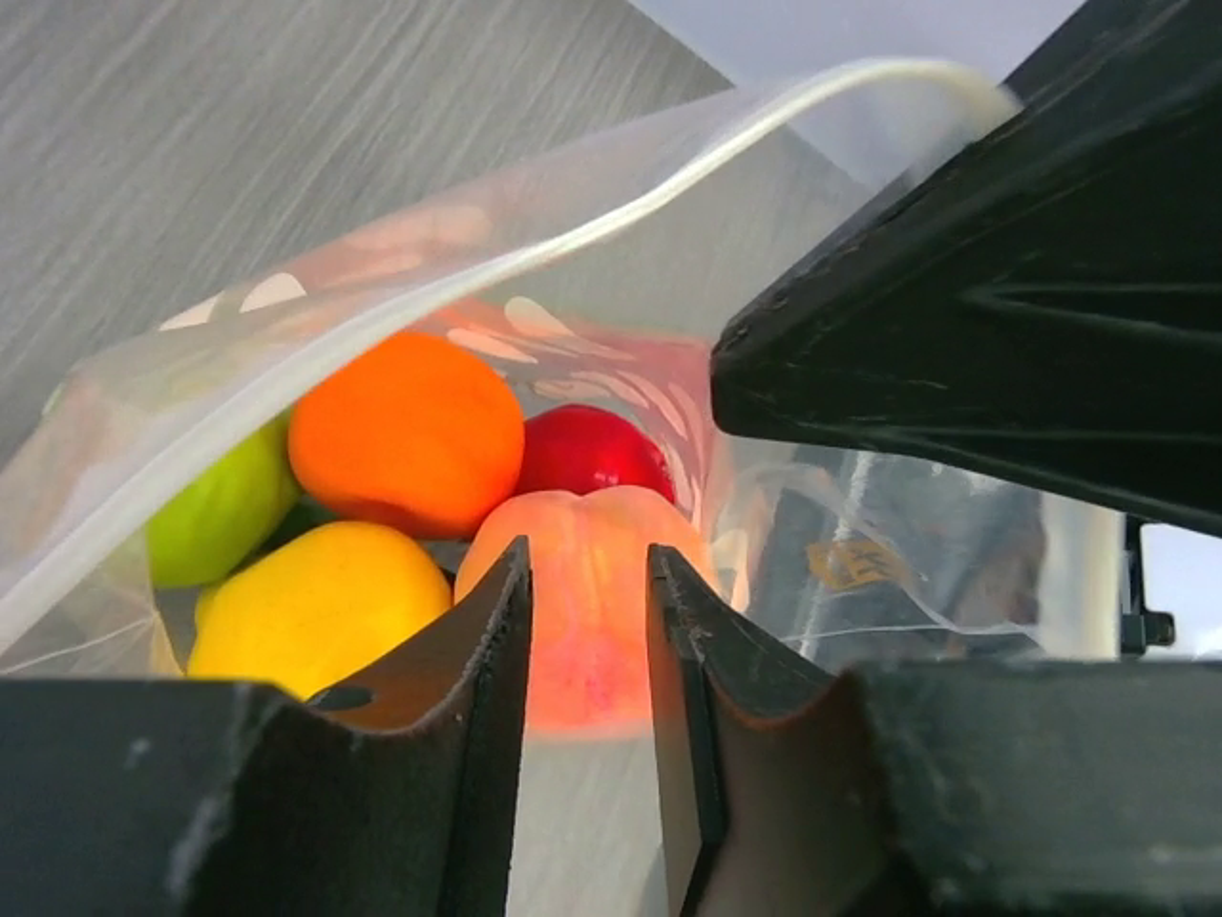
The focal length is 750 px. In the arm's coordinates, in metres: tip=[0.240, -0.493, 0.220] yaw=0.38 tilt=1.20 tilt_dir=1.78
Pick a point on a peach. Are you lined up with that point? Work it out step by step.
Peach: pixel (589, 593)
Going straight down, the gripper lands at: (422, 625)
Error right in the image ~ 0.020 m
Error up in the image ~ -0.001 m
Image right, in the arm's axes = (cos(yaw), sin(yaw)) = (cos(0.38), sin(0.38)) = (0.929, 0.371)
Image up, in the arm's axes = (-sin(yaw), cos(yaw)) = (-0.371, 0.929)
Move = error right * image right + error up * image up = 0.020 * (0.929, 0.371) + (-0.001) * (-0.371, 0.929) = (0.019, 0.006) m
Goal = tip + move = (0.240, -0.493) + (0.019, 0.006) = (0.259, -0.487) m
Distance to move = sqrt(0.019**2 + 0.006**2) = 0.01992 m
Lined up (within 0.02 m)? 0.01992 < 0.02, so yes
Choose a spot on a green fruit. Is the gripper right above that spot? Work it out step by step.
Green fruit: pixel (214, 516)
Going straight down, the gripper lands at: (422, 625)
Error right in the image ~ -0.080 m
Error up in the image ~ 0.027 m
Image right, in the arm's axes = (cos(yaw), sin(yaw)) = (cos(0.38), sin(0.38)) = (0.929, 0.371)
Image up, in the arm's axes = (-sin(yaw), cos(yaw)) = (-0.371, 0.929)
Move = error right * image right + error up * image up = -0.080 * (0.929, 0.371) + 0.027 * (-0.371, 0.929) = (-0.084, -0.005) m
Goal = tip + move = (0.240, -0.493) + (-0.084, -0.005) = (0.156, -0.498) m
Distance to move = sqrt((-0.084)**2 + (-0.005)**2) = 0.084 m
Lined up (within 0.02 m)? 0.084 >= 0.02, so no
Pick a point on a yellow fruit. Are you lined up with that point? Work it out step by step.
Yellow fruit: pixel (316, 608)
Going straight down, the gripper lands at: (422, 625)
Error right in the image ~ -0.048 m
Error up in the image ~ -0.004 m
Image right, in the arm's axes = (cos(yaw), sin(yaw)) = (cos(0.38), sin(0.38)) = (0.929, 0.371)
Image up, in the arm's axes = (-sin(yaw), cos(yaw)) = (-0.371, 0.929)
Move = error right * image right + error up * image up = -0.048 * (0.929, 0.371) + (-0.004) * (-0.371, 0.929) = (-0.043, -0.022) m
Goal = tip + move = (0.240, -0.493) + (-0.043, -0.022) = (0.197, -0.515) m
Distance to move = sqrt((-0.043)**2 + (-0.022)**2) = 0.048 m
Lined up (within 0.02 m)? 0.048 >= 0.02, so no
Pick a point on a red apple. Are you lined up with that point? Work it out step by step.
Red apple: pixel (583, 455)
Going straight down, the gripper lands at: (422, 625)
Error right in the image ~ 0.033 m
Error up in the image ~ 0.051 m
Image right, in the arm's axes = (cos(yaw), sin(yaw)) = (cos(0.38), sin(0.38)) = (0.929, 0.371)
Image up, in the arm's axes = (-sin(yaw), cos(yaw)) = (-0.371, 0.929)
Move = error right * image right + error up * image up = 0.033 * (0.929, 0.371) + 0.051 * (-0.371, 0.929) = (0.012, 0.060) m
Goal = tip + move = (0.240, -0.493) + (0.012, 0.060) = (0.252, -0.433) m
Distance to move = sqrt(0.012**2 + 0.060**2) = 0.061 m
Lined up (within 0.02 m)? 0.061 >= 0.02, so no
